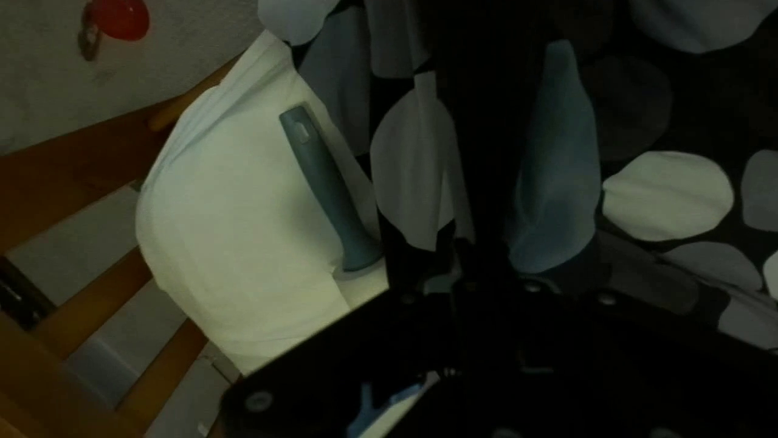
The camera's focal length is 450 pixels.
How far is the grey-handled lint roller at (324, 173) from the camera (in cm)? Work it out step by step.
True size ≈ 13.8 cm
Edges: (296, 106), (365, 268)
Size in pixels = sqrt((365 - 296)^2 + (268 - 106)^2) = 176 px
Distance from the camera = focal length * true size / size in pixels = 450 * 13.8 / 176 = 35.3 cm
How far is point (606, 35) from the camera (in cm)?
29.2
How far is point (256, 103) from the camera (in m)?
0.391
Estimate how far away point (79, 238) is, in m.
1.438
